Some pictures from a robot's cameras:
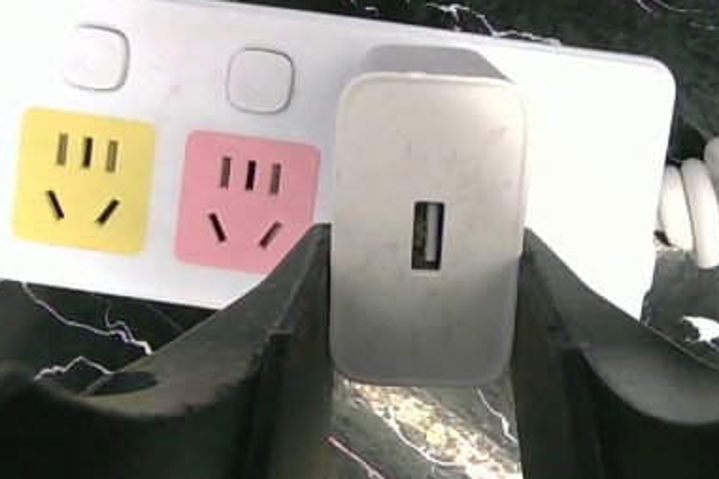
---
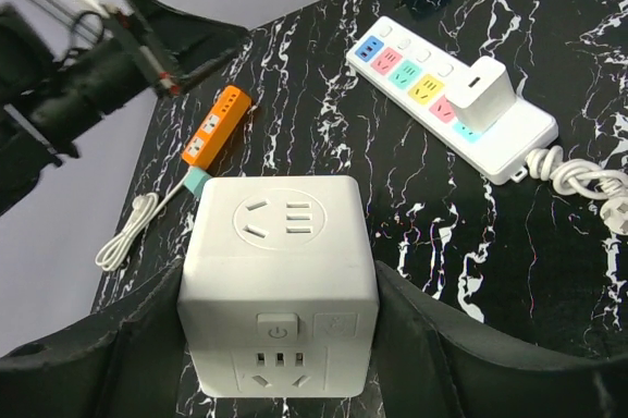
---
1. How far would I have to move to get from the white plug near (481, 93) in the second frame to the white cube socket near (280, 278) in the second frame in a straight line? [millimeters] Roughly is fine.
~360 mm
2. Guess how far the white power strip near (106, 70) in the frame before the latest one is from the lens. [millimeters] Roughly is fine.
~179 mm
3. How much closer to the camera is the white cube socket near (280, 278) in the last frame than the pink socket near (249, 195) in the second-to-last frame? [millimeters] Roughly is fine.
58 mm
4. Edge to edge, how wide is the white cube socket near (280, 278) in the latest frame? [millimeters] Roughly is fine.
~56 mm
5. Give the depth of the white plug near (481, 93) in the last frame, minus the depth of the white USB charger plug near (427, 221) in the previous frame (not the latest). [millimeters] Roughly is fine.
278 mm
